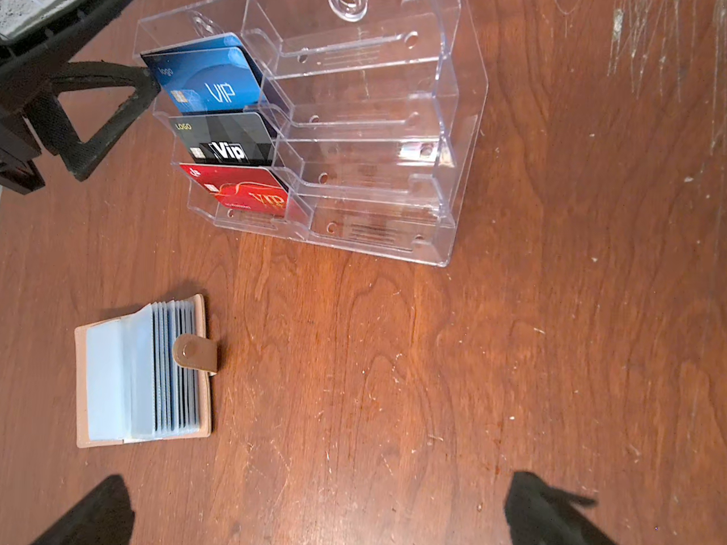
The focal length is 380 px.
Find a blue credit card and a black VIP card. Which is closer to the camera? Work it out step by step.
Blue credit card: at (206, 78), depth ≈ 21.7 cm
Black VIP card: at (224, 139), depth ≈ 24.0 cm
Comparison: 21.7 < 24.0
Closer to the camera: blue credit card
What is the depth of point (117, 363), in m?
0.333
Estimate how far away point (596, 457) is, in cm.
17.1
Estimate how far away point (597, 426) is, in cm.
17.3
